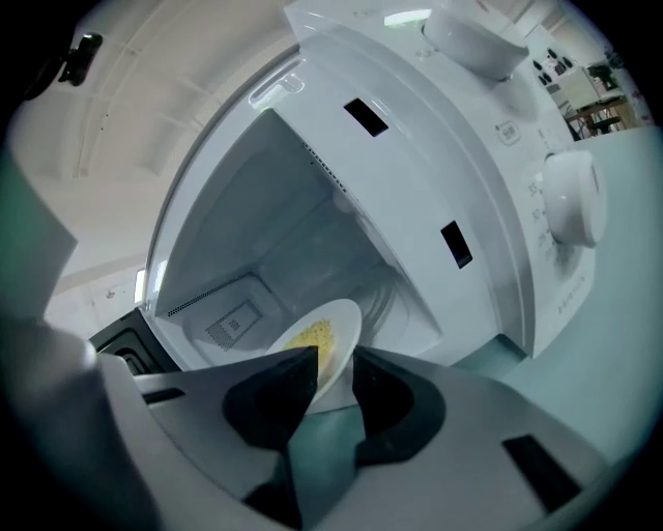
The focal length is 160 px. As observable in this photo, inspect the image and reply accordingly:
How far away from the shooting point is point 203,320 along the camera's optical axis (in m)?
0.219

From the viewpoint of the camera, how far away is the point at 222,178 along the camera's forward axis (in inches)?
3.42

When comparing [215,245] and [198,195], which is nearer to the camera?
[198,195]

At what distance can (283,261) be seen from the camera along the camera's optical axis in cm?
38.3

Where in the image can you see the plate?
(337, 334)

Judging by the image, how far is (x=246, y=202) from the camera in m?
0.138

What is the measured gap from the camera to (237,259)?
0.266 m

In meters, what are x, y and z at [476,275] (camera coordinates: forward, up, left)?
(0.068, -0.004, -0.078)

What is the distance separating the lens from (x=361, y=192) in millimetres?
70

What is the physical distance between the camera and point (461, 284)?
72mm

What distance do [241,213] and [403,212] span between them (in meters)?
0.158

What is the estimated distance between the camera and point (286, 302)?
0.404m

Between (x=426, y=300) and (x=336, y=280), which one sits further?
(x=336, y=280)

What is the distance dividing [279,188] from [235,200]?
0.056 metres

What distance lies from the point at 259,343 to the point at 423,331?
12.10 inches

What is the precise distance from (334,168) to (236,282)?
345mm

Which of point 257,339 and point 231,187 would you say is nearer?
point 231,187

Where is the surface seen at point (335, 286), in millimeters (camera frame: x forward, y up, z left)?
(375, -44, -3)
